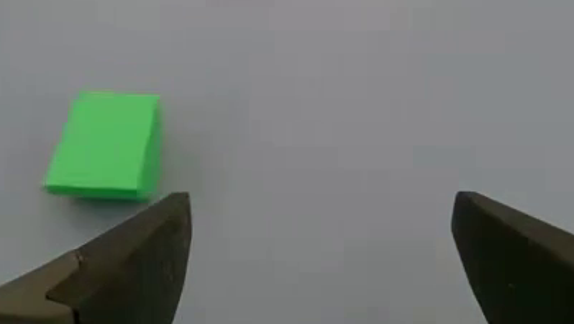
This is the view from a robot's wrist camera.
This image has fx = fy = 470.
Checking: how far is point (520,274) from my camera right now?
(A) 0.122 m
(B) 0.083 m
(B) 0.083 m
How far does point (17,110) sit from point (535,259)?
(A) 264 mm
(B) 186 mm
(B) 186 mm
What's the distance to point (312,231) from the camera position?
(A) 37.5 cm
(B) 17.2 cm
(B) 17.2 cm
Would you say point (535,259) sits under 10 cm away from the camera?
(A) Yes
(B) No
(A) Yes
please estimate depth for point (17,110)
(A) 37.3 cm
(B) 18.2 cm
(B) 18.2 cm
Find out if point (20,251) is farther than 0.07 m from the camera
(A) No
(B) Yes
(B) Yes
